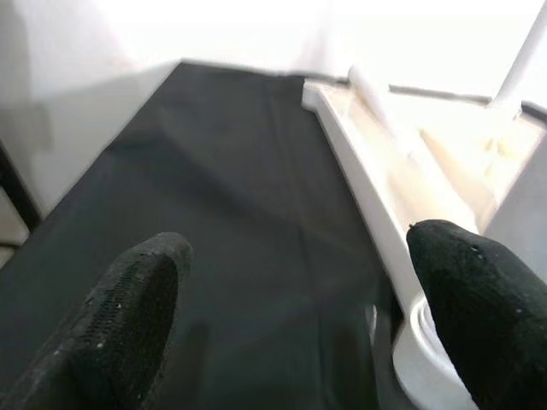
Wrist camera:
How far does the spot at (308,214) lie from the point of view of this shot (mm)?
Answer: 289
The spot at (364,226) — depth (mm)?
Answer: 287
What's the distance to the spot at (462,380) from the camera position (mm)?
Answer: 75
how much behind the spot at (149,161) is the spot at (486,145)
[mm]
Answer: 106
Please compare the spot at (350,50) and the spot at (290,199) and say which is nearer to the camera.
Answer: spot at (290,199)
